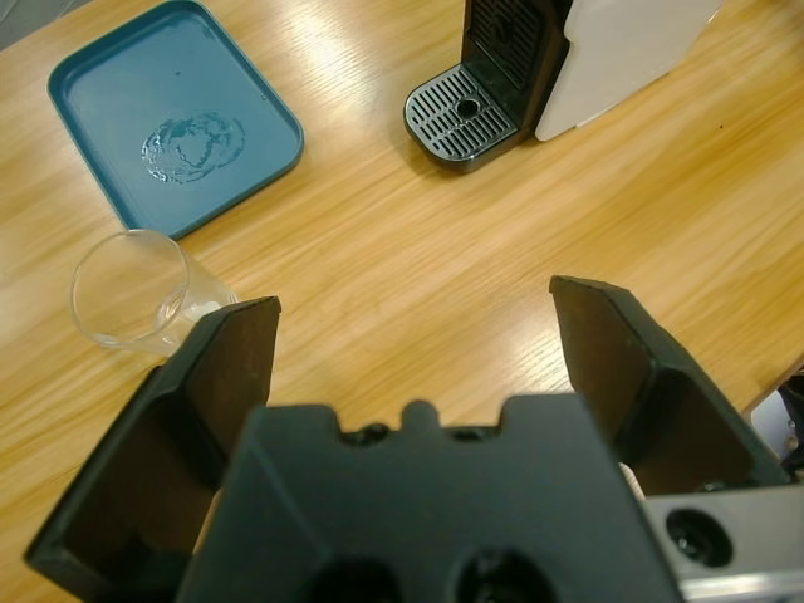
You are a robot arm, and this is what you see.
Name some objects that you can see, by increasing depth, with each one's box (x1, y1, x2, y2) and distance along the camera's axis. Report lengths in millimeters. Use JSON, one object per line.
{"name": "black coffee machine", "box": [405, 0, 722, 172], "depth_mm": 258}
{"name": "clear drinking glass", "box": [70, 230, 237, 356], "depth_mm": 300}
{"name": "blue plastic tray", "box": [49, 0, 303, 236], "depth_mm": 339}

